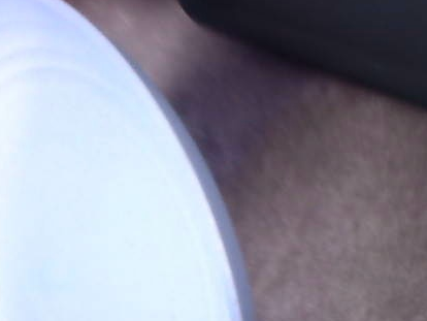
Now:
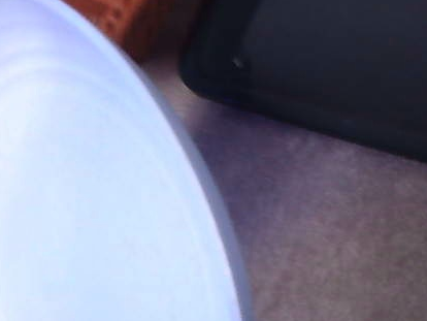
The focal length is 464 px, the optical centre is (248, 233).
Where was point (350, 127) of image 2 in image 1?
[380, 76]
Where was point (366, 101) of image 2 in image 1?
[403, 43]
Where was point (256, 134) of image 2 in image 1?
[267, 79]
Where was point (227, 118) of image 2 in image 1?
[233, 56]
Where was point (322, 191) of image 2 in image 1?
[341, 153]
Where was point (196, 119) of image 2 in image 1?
[198, 55]
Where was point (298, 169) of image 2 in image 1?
[314, 125]
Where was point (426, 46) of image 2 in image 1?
out of view
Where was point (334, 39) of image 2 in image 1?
out of view
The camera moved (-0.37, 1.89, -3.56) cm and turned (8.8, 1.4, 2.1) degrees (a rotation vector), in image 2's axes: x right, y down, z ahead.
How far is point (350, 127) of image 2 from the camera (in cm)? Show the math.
Match in image 1: (380, 76)
Lens distortion: small
Without the rotation = (380, 76) rotated by (-8.8, -1.4, -2.1) degrees = (359, 149)
Disparity in y = 149 - 127 = 22 px
Pixels from centre = 149 - 233 = -84 px
Depth = (focal length * move down - pixels from centre * move ahead) / disparity = (464 * 1.89 - (-84) * (-3.56)) / 22 = (876.96 - 299.04) / 22 = 577.92 / 22 = 26.3 cm
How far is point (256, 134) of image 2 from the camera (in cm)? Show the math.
Match in image 1: (267, 79)
Lens distortion: small
Without the rotation = (267, 79) rotated by (-8.8, -1.4, -2.1) degrees = (251, 155)
Disparity in y = 155 - 134 = 21 px
Pixels from centre = 155 - 233 = -78 px
Depth = (focal length * move down - pixels from centre * move ahead) / disparity = (464 * 1.89 - (-78) * (-3.56)) / 21 = (876.96 - 277.68) / 21 = 599.28 / 21 = 28.5 cm
